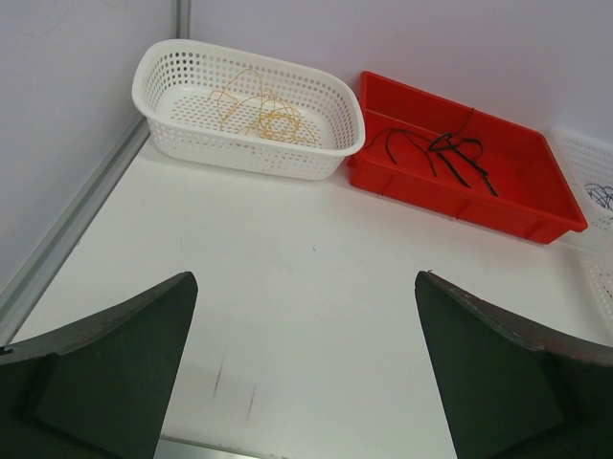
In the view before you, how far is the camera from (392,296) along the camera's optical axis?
0.536 meters

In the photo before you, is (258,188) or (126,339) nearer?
(126,339)

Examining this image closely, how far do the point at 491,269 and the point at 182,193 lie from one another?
1.677 feet

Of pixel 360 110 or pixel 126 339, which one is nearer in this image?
pixel 126 339

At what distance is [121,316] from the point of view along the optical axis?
0.315 ft

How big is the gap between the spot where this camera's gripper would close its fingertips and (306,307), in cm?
34.7

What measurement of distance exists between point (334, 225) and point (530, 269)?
0.363 m

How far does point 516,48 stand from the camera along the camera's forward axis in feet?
2.327

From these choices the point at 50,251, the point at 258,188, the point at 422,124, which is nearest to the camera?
the point at 50,251

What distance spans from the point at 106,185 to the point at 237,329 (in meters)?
0.292

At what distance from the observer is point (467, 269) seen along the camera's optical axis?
0.612 metres

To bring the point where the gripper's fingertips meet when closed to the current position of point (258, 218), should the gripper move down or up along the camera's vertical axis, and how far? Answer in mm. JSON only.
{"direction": "up", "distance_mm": 42}

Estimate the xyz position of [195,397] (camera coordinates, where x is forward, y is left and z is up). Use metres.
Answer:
(0.391, 0.118, -0.169)

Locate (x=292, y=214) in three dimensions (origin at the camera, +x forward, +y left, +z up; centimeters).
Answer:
(57.7, 2.5, 3.2)

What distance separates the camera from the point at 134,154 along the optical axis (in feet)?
1.911

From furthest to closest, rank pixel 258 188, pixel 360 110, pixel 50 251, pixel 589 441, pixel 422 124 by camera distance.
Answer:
1. pixel 422 124
2. pixel 360 110
3. pixel 258 188
4. pixel 50 251
5. pixel 589 441

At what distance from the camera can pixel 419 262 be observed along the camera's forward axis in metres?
0.590

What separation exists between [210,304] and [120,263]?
121 millimetres

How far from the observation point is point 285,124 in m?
0.695

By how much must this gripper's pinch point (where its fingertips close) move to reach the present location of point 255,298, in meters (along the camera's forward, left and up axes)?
(0.326, 0.066, -0.063)

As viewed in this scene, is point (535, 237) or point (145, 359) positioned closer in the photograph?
point (145, 359)

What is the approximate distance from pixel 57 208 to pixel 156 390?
49.7 centimetres

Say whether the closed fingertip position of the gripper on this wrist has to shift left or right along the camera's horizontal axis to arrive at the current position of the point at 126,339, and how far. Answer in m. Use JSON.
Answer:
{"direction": "left", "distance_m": 0.044}

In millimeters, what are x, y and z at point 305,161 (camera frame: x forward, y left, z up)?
(589, 6, 117)

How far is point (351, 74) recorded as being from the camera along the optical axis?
2.583ft

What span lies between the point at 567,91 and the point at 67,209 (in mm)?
937

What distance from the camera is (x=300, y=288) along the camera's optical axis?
1.649 feet
